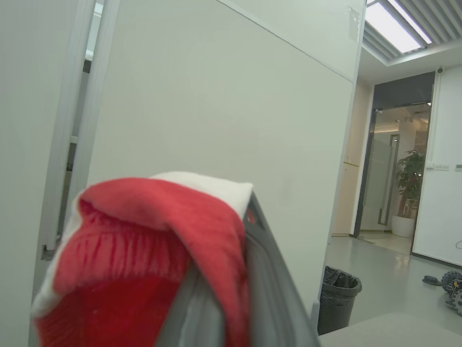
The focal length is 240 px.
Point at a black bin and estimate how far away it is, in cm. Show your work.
Location: (340, 292)
Endpoints: (320, 300), (352, 305)
Size in pixels = sqrt((352 - 320)**2 + (305 - 300)**2) = 32 px
Physical size ~ 14.9 cm
Depth = focal length * physical size / size in pixels = 240 * 14.9 / 32 = 111.8 cm
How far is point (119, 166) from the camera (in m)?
0.62
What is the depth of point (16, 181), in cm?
51.2
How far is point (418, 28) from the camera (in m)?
2.94
